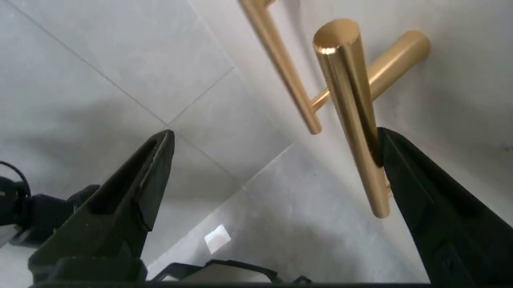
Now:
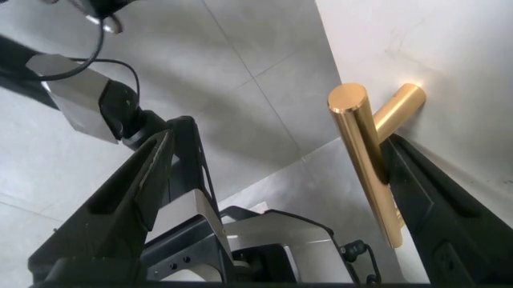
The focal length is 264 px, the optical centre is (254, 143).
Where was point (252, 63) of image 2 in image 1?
[163, 111]
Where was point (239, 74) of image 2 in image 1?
[151, 124]
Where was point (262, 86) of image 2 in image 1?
[180, 130]
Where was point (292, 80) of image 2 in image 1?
[211, 118]
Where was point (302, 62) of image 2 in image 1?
[216, 100]
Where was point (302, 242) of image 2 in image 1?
out of view
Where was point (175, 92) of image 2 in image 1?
[80, 156]
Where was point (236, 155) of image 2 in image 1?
[171, 201]
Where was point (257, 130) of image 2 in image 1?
[187, 172]
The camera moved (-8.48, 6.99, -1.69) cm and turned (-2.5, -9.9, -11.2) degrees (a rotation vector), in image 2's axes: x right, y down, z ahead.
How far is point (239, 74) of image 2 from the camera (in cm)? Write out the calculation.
In image 1: (151, 124)
Lens distortion: small
With the camera's turn undone = (151, 124) rotated by (2.5, 9.9, 11.2) degrees = (206, 99)
Parallax in x = 206 − 239 = -33 px
Pixels from centre = 206 − 254 = -48 px
Depth = (focal length × move right − pixels from centre × move ahead) ÷ parallax = (264 × (-8.48) − (-48) × (-1.69)) ÷ (-33) = (-2238.72 − 81.12) ÷ (-33) = -2319.84 ÷ (-33) = 70.3 cm
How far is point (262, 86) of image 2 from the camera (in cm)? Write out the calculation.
In image 1: (180, 130)
Lens distortion: small
With the camera's turn undone = (180, 130) rotated by (2.5, 9.9, 11.2) degrees = (232, 110)
Parallax in x = 232 − 262 = -30 px
Pixels from centre = 232 − 254 = -22 px
Depth = (focal length × move right − pixels from centre × move ahead) ÷ parallax = (264 × (-8.48) − (-22) × (-1.69)) ÷ (-30) = (-2238.72 − 37.18) ÷ (-30) = -2275.9 ÷ (-30) = 75.9 cm
